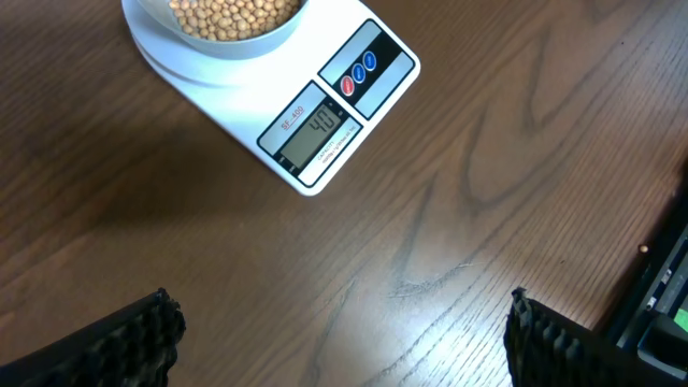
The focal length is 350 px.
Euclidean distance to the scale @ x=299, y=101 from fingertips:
0.208 m.
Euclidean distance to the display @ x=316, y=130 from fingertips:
0.198 m.
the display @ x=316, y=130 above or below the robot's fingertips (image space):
Above.
